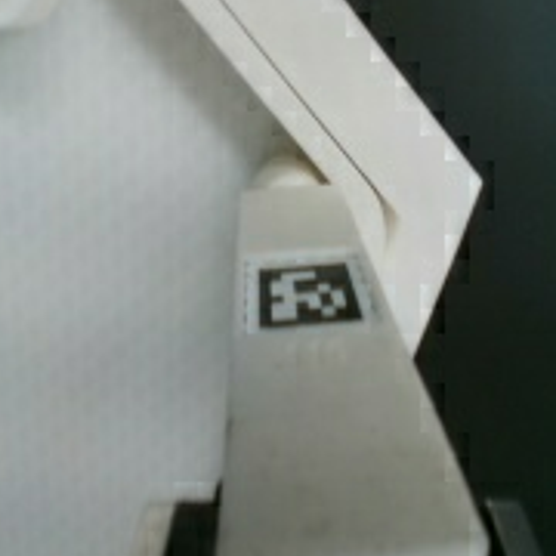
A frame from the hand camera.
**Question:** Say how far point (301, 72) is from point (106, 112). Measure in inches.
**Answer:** ~2.7 inches

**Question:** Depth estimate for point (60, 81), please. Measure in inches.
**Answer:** ~6.6 inches

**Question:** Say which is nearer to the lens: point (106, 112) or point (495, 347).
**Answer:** Point (106, 112)

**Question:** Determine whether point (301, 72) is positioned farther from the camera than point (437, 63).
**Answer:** No

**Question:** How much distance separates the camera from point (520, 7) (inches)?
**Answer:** ~7.0 inches

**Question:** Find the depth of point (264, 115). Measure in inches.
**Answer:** ~6.9 inches

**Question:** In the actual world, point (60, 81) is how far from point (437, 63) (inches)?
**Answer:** ~5.2 inches

